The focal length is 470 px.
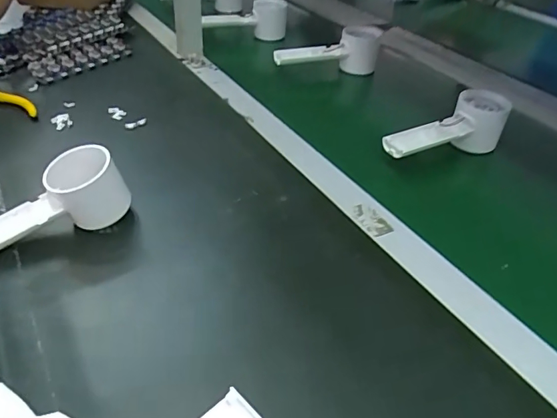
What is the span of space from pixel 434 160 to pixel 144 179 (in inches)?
13.05

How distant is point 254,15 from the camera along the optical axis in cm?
72.5

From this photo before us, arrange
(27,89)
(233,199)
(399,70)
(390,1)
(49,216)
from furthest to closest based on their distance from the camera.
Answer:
(390,1) → (399,70) → (27,89) → (233,199) → (49,216)

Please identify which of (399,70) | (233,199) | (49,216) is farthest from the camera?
(399,70)

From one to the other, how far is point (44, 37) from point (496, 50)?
87.9 cm

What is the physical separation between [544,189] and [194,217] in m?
0.415

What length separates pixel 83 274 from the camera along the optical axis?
38.1cm

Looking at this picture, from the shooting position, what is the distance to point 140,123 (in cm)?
54.8

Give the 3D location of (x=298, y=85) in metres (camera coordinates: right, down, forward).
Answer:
(0.031, -0.185, 0.708)

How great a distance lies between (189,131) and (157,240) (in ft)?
0.568

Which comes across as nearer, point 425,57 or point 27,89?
point 27,89

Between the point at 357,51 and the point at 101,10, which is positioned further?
the point at 101,10

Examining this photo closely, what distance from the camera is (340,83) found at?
0.707m

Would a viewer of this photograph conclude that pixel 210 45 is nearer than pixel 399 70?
No

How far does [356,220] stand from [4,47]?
1.840 feet

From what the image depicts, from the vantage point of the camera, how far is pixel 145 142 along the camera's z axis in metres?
0.534

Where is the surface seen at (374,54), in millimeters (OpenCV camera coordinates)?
(137, -220, 671)

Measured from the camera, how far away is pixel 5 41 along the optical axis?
65.9 cm

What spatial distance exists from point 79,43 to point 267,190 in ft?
1.394

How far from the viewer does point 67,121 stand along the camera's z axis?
1.791 ft

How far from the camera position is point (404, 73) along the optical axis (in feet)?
2.306

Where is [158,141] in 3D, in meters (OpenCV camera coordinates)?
(-0.135, -0.076, 0.531)

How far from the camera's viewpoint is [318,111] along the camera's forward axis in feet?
2.499
